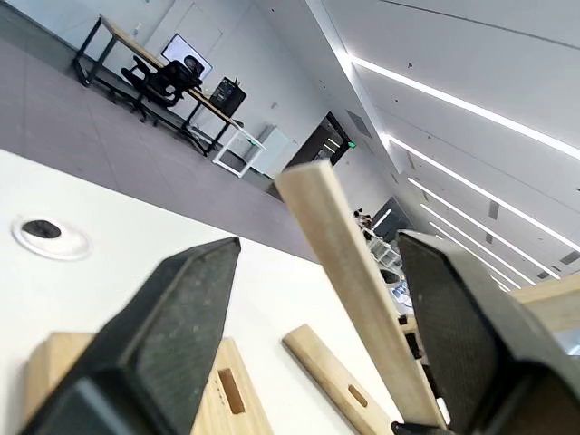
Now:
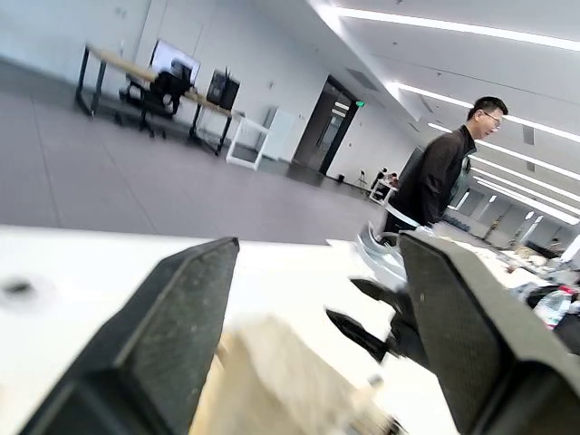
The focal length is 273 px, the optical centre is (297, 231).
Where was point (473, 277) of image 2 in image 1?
on the gripper
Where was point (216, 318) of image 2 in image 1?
on the gripper
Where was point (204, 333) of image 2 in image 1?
on the gripper
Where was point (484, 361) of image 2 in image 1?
on the gripper
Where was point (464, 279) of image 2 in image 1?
on the gripper
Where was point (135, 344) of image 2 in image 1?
on the gripper
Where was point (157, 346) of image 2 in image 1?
on the gripper
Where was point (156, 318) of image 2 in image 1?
on the gripper
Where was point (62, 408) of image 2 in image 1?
on the gripper
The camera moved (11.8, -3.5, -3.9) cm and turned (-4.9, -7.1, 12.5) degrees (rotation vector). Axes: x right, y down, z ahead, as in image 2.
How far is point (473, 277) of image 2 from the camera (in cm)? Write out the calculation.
In image 1: it moves with the camera, so can't triangulate
Depth by eye ~ 6.3 cm
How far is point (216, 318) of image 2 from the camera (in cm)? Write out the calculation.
In image 1: it moves with the camera, so can't triangulate
Depth by eye ~ 8.2 cm
